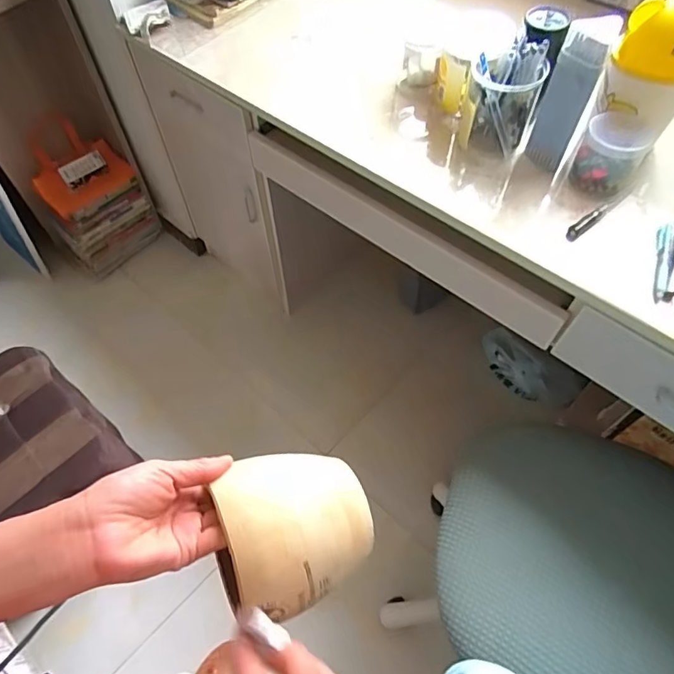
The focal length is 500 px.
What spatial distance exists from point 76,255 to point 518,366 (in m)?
1.36

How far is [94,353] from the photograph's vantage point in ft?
5.38

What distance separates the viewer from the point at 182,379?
1.65m

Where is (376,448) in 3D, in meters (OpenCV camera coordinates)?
(0.117, 0.345, 1.533)

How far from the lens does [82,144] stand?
1524mm

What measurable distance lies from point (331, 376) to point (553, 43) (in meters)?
1.08

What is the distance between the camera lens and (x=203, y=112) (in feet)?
3.58

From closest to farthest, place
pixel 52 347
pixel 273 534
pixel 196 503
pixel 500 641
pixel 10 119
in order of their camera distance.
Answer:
pixel 273 534 < pixel 196 503 < pixel 500 641 < pixel 10 119 < pixel 52 347

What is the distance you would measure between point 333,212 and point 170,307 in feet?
2.82

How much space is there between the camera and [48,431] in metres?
0.98

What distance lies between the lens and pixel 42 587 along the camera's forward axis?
266 millimetres

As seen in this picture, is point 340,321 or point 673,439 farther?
point 340,321

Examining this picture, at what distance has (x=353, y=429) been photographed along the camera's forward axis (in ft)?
5.13

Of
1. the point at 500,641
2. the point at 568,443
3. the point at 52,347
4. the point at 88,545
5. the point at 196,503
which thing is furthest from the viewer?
the point at 52,347

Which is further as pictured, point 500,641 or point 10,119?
point 10,119

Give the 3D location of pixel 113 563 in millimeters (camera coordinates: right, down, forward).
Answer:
(-131, 132, 278)

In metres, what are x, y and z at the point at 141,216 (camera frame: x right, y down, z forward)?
(-0.640, -0.392, 1.594)

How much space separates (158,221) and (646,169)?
1361 millimetres

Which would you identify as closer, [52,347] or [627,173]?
[627,173]

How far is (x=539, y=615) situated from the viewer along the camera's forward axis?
0.72 m

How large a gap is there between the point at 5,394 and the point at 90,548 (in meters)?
0.94

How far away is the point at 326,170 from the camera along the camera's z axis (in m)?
0.94

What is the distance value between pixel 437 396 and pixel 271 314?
0.58 m
